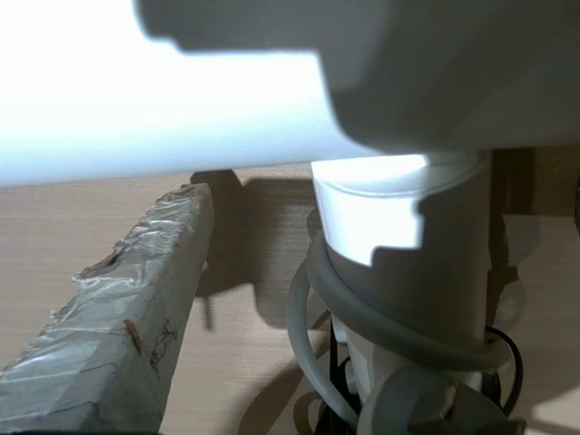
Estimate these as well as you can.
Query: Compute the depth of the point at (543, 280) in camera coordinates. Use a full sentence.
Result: The distance between the lens and the point at (543, 280) is 14.7 centimetres.
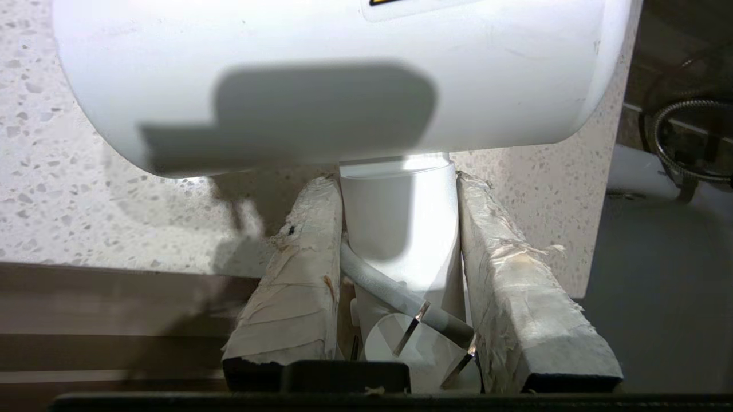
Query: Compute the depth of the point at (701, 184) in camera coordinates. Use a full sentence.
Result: The distance between the lens and the point at (701, 184) is 49.2 centimetres.
